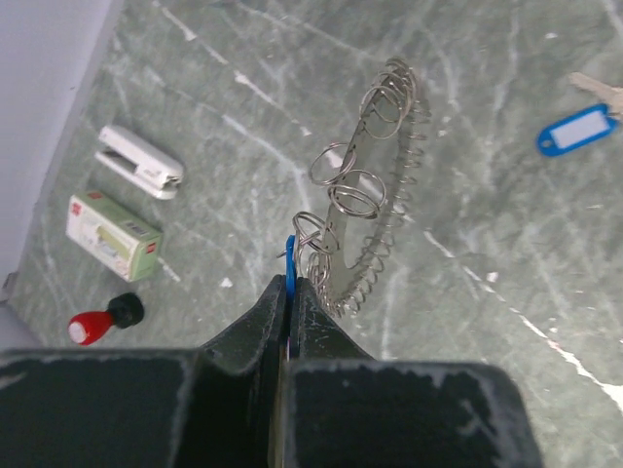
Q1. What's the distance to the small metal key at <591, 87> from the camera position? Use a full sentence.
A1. The small metal key at <591, 87> sits 25.7 cm from the camera.

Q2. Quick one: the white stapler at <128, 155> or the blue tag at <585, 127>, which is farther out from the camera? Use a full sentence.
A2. In terms of distance to the camera, between the blue tag at <585, 127> and the white stapler at <128, 155> the larger belongs to the white stapler.

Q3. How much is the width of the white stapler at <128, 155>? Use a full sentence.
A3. The span of the white stapler at <128, 155> from edge to edge is 4.4 cm.

